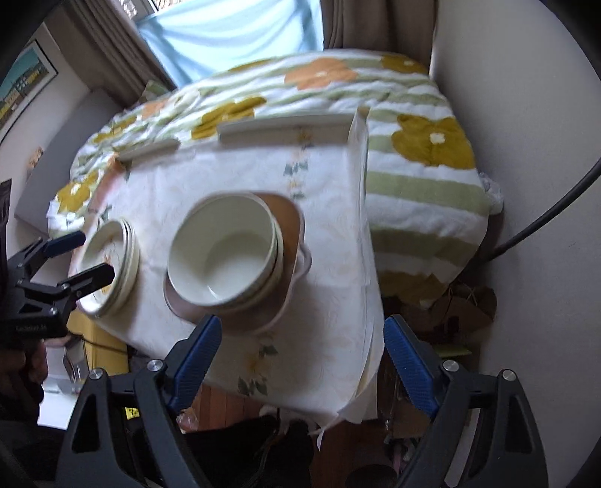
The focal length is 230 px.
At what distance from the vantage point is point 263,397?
0.214 m

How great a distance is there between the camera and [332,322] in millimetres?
236

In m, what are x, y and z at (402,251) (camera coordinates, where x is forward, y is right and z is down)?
(0.509, 0.241, -0.009)

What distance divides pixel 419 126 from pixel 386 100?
16.7cm

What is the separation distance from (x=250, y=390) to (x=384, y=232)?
41.0 centimetres

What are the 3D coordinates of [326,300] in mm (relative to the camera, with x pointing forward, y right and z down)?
(246, 28, 48)

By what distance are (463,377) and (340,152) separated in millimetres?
323

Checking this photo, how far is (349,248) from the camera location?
10.36 inches

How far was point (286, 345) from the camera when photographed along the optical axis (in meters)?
0.235

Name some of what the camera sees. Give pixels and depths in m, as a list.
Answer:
- plate (289,233): 0.211 m
- flowered blanket (413,158): 0.502 m

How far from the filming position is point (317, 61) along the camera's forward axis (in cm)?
74.8

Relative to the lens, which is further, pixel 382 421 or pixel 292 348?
pixel 382 421

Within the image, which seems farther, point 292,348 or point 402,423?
point 402,423

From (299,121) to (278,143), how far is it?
0.052m

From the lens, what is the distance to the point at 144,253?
32.7 centimetres

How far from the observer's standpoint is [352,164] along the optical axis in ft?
0.975

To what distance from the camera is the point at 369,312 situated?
217 millimetres

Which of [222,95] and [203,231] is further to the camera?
[222,95]
